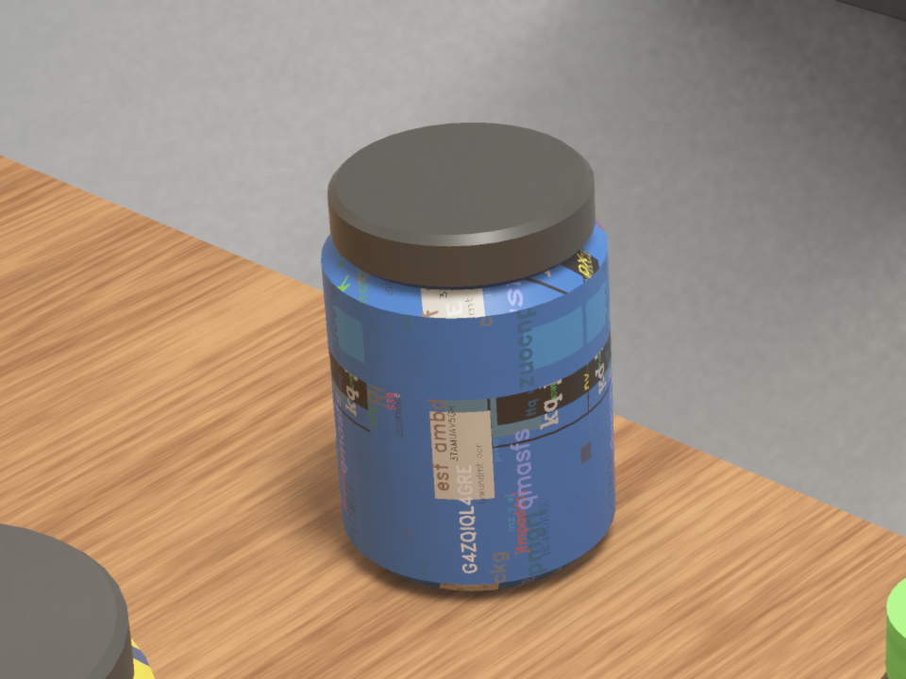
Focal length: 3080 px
distance from point (343,372) to the jar at (470,355) is roughly 39 mm
In this image, the depth of point (343,372) is roughly 767 mm.
The jar at (470,355) has a depth from the camera of 744 mm.
As the crow flies, point (470,133) to point (655,27) is 2133 mm.
Point (655,27) sits 2893 mm from the camera.
The distance from point (623,355) to point (326,28) is 698 mm.
